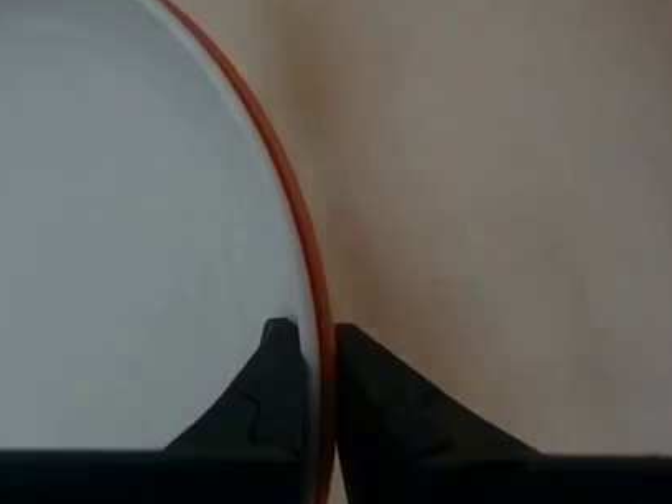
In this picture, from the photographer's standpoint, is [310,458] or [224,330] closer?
[310,458]

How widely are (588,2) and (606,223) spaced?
0.254ft

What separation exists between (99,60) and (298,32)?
0.348ft

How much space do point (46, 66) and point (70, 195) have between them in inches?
1.28

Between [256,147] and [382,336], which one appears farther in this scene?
[382,336]

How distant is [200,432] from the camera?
0.06 metres

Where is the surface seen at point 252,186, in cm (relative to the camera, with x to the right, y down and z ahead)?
(-1.8, -1.4, 11.3)

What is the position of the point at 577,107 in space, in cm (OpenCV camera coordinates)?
(8.1, -4.9, 19.0)

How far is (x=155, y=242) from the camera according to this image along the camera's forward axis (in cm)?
12.6

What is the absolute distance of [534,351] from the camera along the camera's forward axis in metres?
0.18

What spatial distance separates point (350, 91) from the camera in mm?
204

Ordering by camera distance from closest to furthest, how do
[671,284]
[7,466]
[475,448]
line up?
[7,466]
[475,448]
[671,284]

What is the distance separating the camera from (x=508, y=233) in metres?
0.19

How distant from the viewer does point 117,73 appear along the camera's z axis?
122 mm

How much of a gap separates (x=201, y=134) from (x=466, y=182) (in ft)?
0.35

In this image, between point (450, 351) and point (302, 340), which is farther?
point (450, 351)

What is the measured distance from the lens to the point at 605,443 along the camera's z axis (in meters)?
0.17

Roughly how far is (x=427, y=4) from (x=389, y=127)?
0.05 meters

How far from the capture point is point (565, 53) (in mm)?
193

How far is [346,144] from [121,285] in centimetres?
10.4

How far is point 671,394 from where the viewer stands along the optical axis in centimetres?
17.3

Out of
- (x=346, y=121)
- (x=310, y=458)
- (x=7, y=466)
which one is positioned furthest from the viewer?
(x=346, y=121)

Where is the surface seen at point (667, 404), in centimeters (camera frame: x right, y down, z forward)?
(10.0, 4.7, 17.3)
